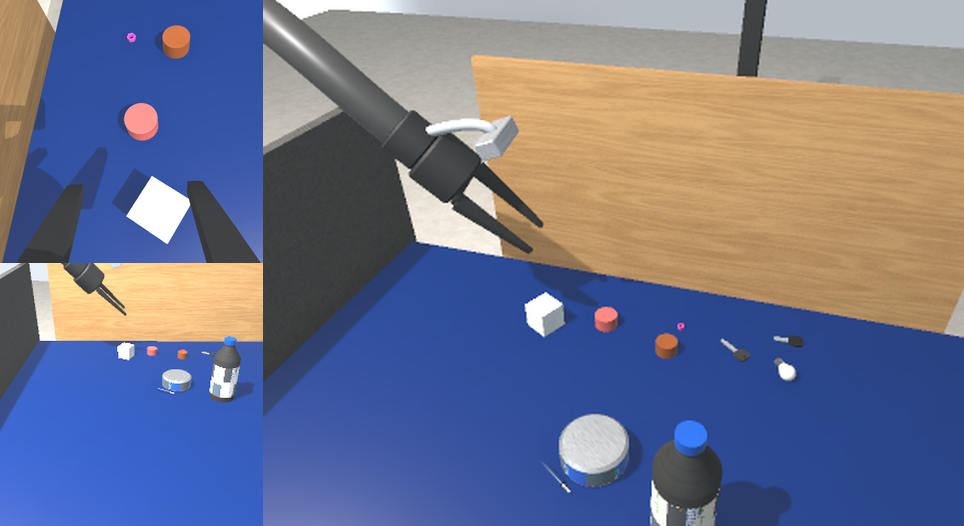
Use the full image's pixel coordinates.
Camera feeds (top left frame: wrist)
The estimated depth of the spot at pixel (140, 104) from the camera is 317 mm.
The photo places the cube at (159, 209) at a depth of 257 mm.
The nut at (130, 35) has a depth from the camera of 373 mm.
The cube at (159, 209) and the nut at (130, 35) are 222 mm apart.
